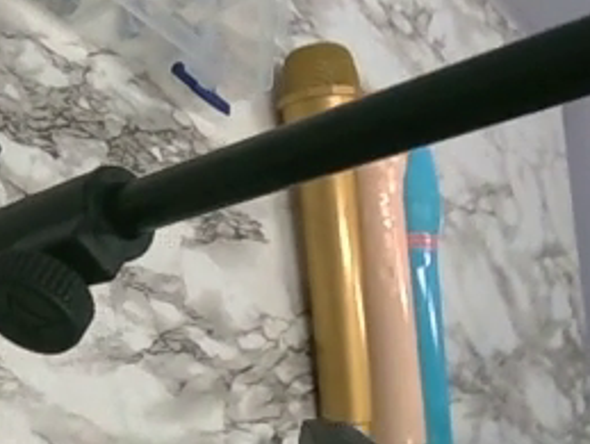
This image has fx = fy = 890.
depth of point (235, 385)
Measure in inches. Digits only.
17.5
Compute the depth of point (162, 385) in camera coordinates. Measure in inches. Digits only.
15.7
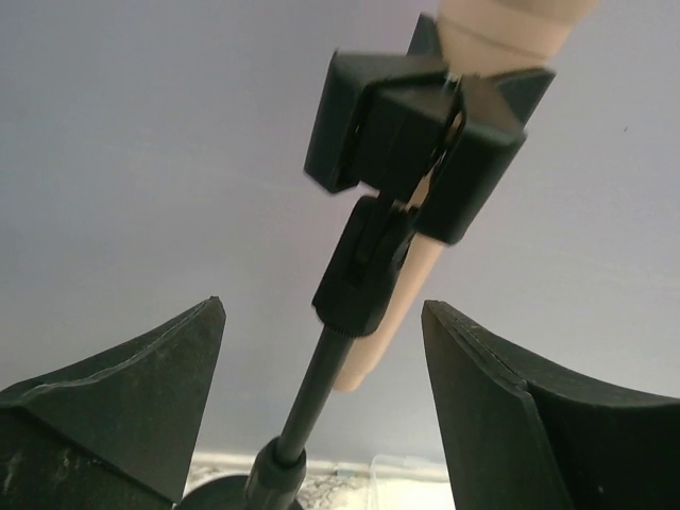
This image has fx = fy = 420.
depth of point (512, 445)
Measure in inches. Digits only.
2.9
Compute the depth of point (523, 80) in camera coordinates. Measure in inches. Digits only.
4.1
